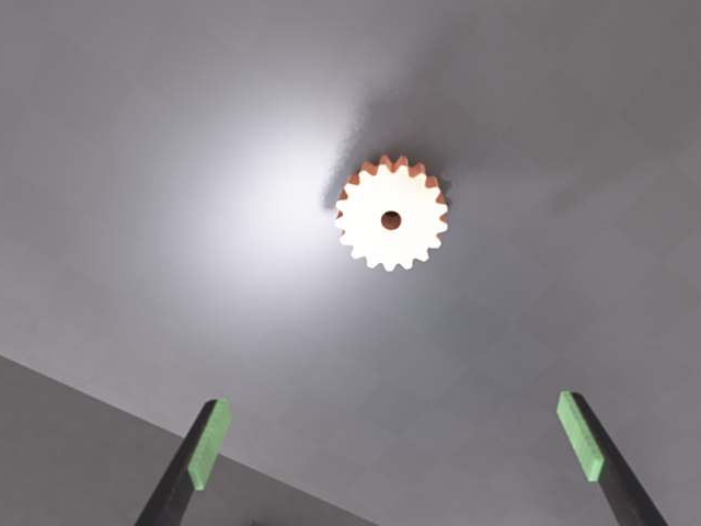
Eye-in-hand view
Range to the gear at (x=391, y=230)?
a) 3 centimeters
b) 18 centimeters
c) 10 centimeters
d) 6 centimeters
b
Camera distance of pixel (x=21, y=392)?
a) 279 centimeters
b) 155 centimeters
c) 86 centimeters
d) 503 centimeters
b
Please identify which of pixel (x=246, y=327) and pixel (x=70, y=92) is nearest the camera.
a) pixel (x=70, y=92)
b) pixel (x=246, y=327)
a
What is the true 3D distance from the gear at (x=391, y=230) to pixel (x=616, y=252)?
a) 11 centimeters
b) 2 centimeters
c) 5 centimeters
a
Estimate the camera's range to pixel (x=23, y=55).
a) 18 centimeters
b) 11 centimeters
a
